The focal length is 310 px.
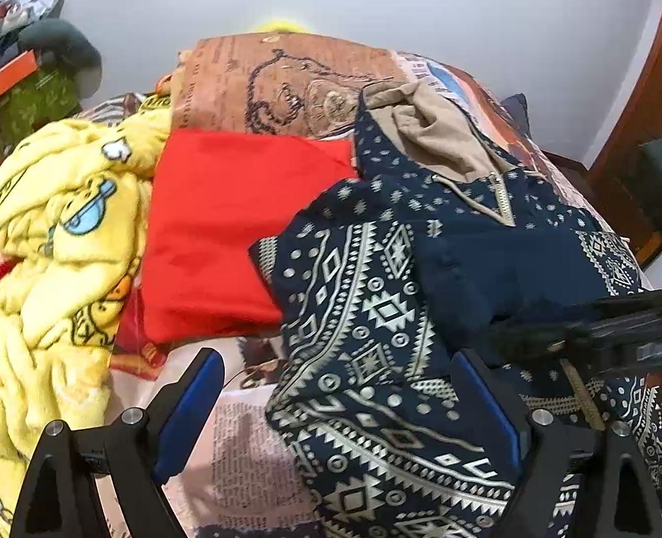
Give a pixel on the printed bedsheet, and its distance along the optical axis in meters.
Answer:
(246, 448), 0.184 meters

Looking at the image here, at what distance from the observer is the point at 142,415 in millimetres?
67

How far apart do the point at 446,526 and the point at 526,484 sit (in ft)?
0.425

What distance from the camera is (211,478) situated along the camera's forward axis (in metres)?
0.166

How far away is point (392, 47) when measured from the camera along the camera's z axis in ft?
3.576

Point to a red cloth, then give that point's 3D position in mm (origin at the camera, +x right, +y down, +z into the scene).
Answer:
(236, 225), at (-91, -41, 289)

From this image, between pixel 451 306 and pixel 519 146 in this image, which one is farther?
pixel 519 146

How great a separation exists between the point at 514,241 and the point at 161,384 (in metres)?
0.358

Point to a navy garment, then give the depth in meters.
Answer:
(367,306), 0.245 meters

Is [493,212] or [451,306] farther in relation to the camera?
[493,212]

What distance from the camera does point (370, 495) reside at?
0.492 feet

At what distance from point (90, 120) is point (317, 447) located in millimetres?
924

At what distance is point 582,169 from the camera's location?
1629mm

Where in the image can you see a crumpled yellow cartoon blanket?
[58, 246]

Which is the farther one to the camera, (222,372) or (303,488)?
(303,488)

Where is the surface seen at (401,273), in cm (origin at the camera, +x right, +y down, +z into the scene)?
(5.9, 0.4, 25.7)

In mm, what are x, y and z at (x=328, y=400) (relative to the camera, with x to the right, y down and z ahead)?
(-2, 81, 181)

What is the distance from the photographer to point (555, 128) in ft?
4.667

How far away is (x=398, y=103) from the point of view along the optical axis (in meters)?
0.444

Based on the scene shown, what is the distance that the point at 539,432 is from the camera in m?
0.059

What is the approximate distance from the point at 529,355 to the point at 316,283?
17.1 cm
